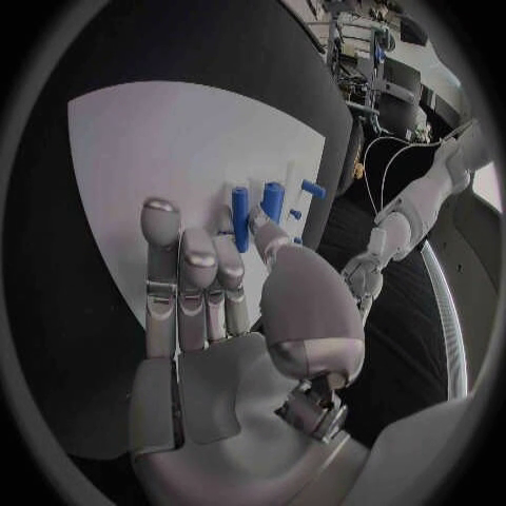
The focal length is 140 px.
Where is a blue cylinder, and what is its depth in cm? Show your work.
Position in the image: (271, 205)
Edges: (262, 200), (282, 203)
Span in pixels = √((282 - 262)² + (203 - 200)²) = 20 px
Actual span ≈ 2.2 cm
Distance = focal length × actual span / span in pixels = 140 × 2.2 / 20 = 15.4 cm
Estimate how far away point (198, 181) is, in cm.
10.7
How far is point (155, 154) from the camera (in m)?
0.07
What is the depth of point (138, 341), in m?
0.11
